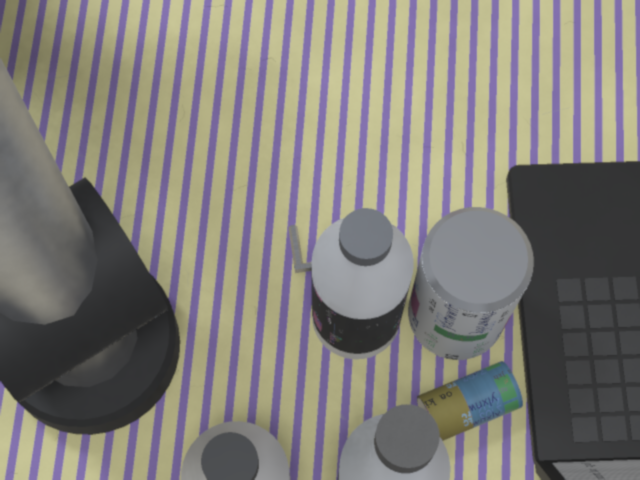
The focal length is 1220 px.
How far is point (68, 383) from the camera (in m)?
0.77
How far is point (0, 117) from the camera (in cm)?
50.4
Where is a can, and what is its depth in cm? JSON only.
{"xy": [468, 282], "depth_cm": 71.0}
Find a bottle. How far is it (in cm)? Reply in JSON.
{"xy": [360, 284], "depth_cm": 69.6}
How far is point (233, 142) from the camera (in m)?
0.87
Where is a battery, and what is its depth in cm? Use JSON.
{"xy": [472, 400], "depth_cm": 77.7}
